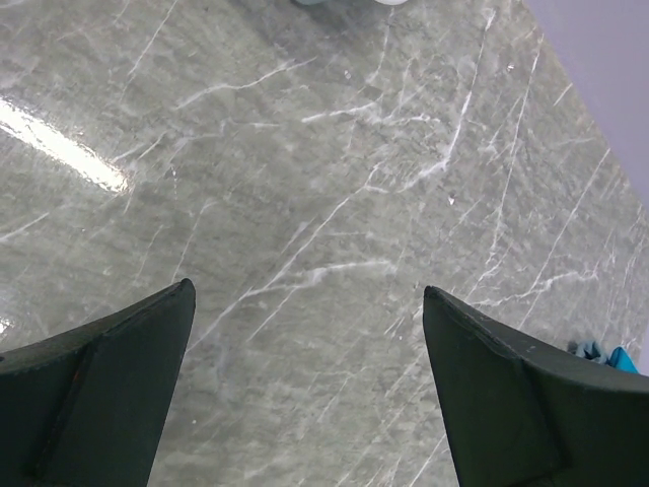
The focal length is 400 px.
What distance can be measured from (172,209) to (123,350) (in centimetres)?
19.6

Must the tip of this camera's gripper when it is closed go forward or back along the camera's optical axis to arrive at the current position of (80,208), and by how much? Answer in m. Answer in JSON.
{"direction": "forward", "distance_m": 0.099}

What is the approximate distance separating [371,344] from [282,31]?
286mm

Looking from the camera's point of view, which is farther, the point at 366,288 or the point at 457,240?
the point at 457,240

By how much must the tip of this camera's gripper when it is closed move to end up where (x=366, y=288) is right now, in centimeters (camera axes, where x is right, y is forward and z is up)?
(4.7, 22.6, -2.2)

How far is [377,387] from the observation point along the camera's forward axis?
0.387 m

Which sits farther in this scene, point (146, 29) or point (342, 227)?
point (342, 227)

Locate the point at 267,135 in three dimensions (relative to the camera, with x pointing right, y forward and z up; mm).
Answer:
(-44, 315, 88)

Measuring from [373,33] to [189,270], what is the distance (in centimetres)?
27.2

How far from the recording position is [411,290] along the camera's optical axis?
406 millimetres

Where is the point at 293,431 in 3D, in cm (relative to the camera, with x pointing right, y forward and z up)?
(-2.5, 33.8, -15.9)

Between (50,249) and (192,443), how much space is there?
6.64 inches

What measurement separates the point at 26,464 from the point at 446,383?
0.341 feet

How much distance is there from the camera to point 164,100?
0.272m

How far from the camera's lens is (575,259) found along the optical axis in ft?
1.936

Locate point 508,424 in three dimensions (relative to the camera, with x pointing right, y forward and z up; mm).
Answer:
(38, 81, -37)

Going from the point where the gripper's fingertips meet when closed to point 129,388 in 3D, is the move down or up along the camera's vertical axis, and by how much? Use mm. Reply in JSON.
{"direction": "down", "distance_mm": 19}

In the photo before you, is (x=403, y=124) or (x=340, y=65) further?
(x=403, y=124)

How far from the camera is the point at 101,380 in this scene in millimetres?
89

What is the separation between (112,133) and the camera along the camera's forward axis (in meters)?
0.256

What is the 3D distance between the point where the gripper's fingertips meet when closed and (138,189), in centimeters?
17.5

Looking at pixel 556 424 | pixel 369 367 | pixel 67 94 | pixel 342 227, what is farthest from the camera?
pixel 369 367

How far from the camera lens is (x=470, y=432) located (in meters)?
0.102

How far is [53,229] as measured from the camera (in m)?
0.241

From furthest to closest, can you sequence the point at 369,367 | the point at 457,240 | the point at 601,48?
1. the point at 601,48
2. the point at 457,240
3. the point at 369,367

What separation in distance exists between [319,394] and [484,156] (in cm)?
32.4

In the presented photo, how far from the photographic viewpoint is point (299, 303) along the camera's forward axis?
0.337m
